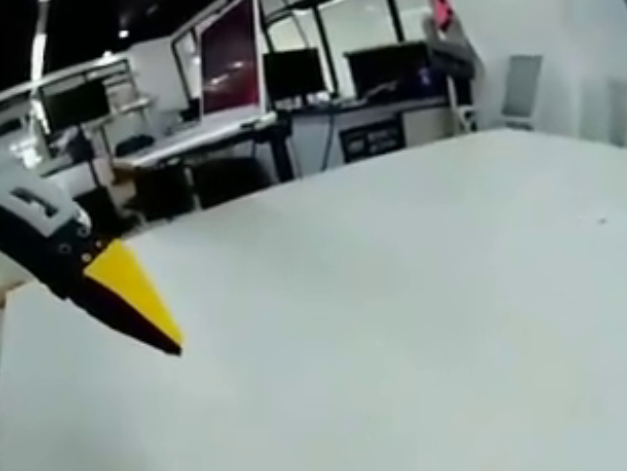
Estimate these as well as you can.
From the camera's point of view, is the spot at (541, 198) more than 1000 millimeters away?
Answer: No.
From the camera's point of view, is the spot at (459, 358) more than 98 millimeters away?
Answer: Yes.
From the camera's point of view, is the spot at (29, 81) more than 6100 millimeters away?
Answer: No.
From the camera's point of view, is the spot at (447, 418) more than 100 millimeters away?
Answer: Yes.
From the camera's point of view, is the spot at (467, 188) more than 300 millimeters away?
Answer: Yes.
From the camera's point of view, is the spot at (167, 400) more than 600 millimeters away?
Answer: No.
